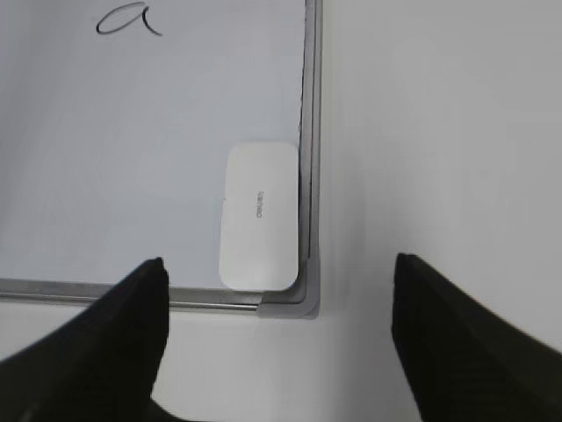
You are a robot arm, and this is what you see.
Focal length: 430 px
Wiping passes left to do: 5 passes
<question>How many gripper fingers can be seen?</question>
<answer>Two</answer>
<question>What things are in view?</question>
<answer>Whiteboard, black squiggle, white rounded block, gripper fingers, pale surface</answer>
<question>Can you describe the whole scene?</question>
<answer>A whiteboard with a grey frame lies on a pale surface, with a black squiggle drawn near the top. A white rectangular block with rounded corners and small lettering rests near the board's lower right corner. Dark, blurry gripper fingers show at the bottom of the view.</answer>
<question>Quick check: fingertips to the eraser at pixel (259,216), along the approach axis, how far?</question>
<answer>0.200 metres</answer>
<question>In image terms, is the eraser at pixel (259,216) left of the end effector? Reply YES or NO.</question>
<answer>YES</answer>
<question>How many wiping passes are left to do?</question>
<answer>5 passes</answer>
